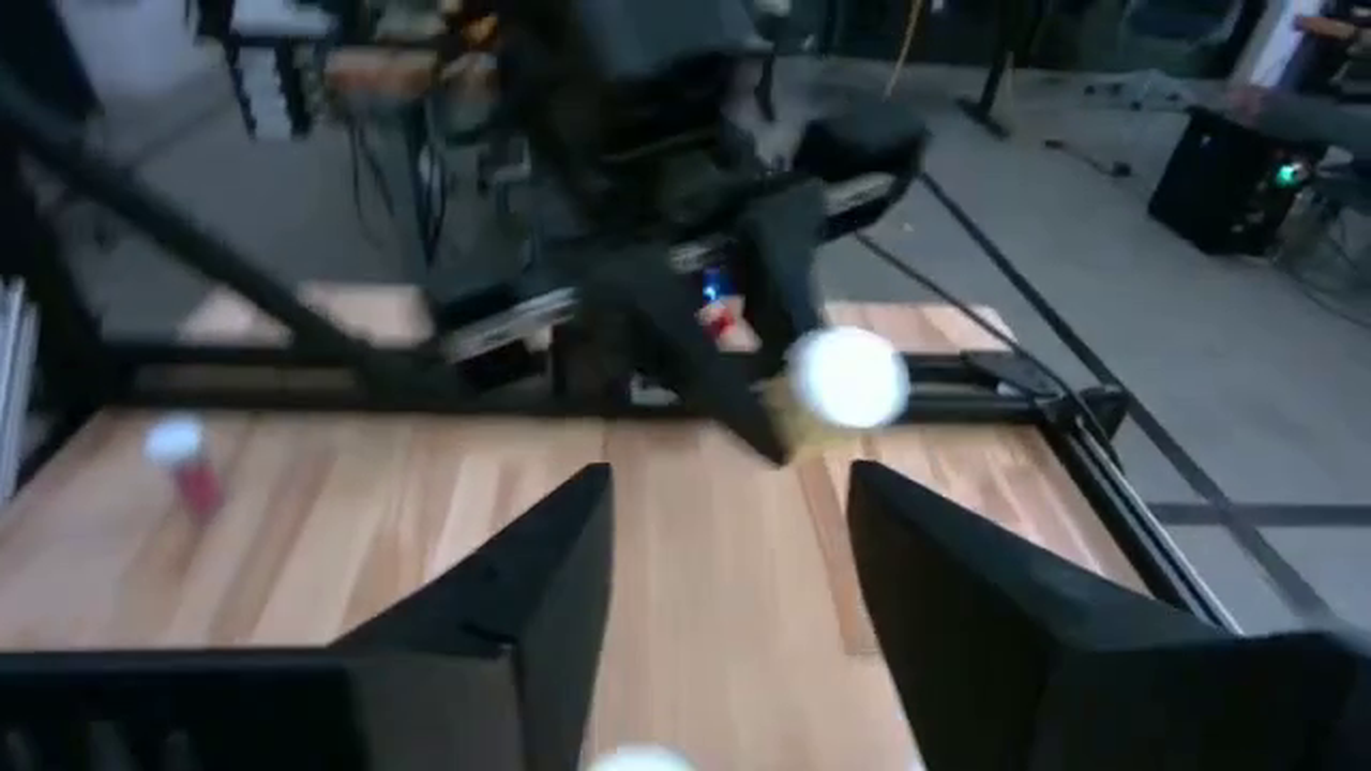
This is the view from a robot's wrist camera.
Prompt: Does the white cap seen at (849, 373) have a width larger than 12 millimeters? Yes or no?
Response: Yes

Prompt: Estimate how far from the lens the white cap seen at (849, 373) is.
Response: 167 millimeters

